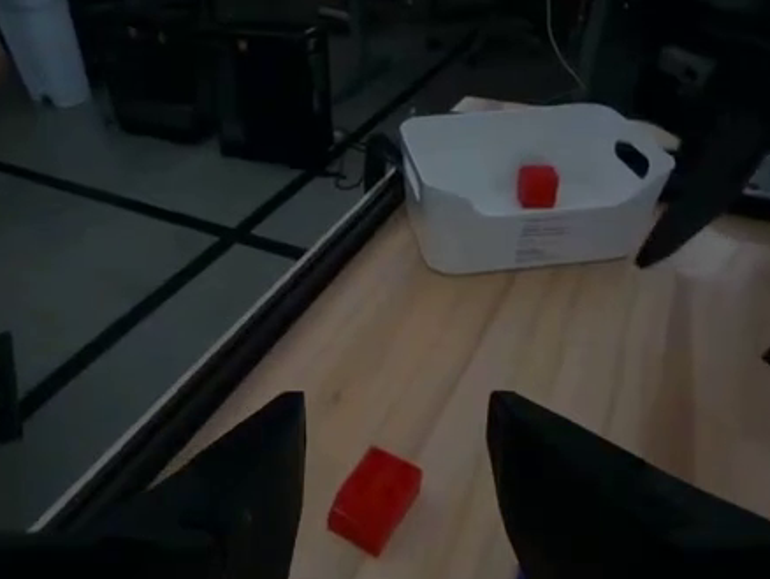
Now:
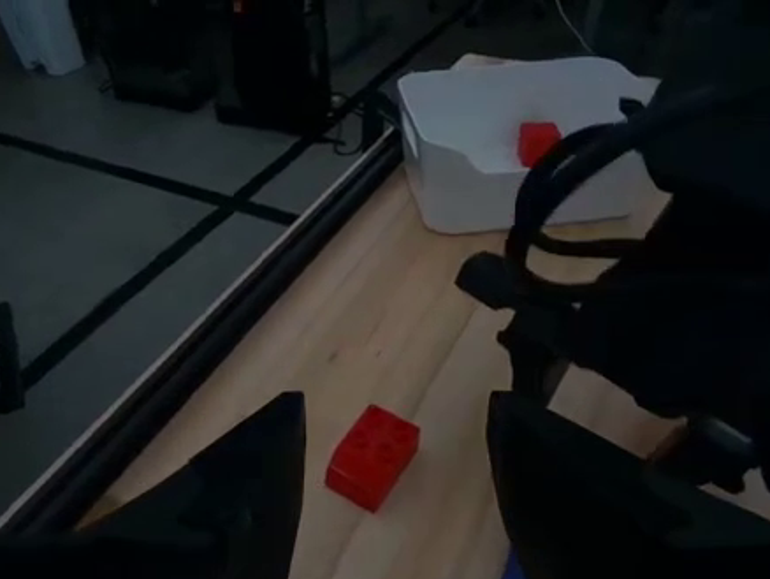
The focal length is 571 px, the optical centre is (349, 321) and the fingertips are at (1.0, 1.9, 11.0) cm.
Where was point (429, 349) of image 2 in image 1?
[431, 390]
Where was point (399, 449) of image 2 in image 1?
[402, 491]
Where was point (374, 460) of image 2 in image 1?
[376, 502]
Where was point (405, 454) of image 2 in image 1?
[407, 496]
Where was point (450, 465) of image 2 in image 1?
[453, 508]
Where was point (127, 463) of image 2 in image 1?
[135, 494]
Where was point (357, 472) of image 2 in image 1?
[360, 515]
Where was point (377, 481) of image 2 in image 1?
[379, 523]
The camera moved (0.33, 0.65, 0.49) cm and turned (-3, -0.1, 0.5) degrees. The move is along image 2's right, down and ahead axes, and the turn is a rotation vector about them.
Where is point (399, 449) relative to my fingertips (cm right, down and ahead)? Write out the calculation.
In image 1: (402, 491)
Lens distortion: small
Corrected for the turn = (402, 491) rotated by (3, 0.1, -0.5) degrees = (404, 458)
Parallax in y = 458 - 449 = 9 px, too small to triangulate
Depth ~ 30.0 cm
Right of the camera = (x - centre x) * depth / focal length = (399 - 349) * 30.0 / 571 = 2.6 cm
Down from the camera = (y - centre y) * depth / focal length = (449 - 321) * 30.0 / 571 = 6.7 cm
Offset = (right, down, depth) - fingertips = (2.6, 6.7, 30.0) - (1.0, 1.9, 11.0) = (1.6, 4.8, 19.0) cm
Would the fingertips close on that exact spot? no
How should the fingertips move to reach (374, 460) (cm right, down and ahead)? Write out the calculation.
In image 1: (376, 502)
Lens distortion: small
Corrected for the turn = (376, 502) rotated by (3, 0.1, -0.5) degrees = (378, 469)
Parallax in y = 469 - 460 = 9 px, too small to triangulate
Depth ~ 29.6 cm
Right of the camera = (x - centre x) * depth / focal length = (374 - 349) * 29.6 / 571 = 1.3 cm
Down from the camera = (y - centre y) * depth / focal length = (460 - 321) * 29.6 / 571 = 7.2 cm
Offset = (right, down, depth) - fingertips = (1.3, 7.2, 29.6) - (1.0, 1.9, 11.0) = (0.3, 5.3, 18.6) cm
Would the fingertips close on that exact spot? no
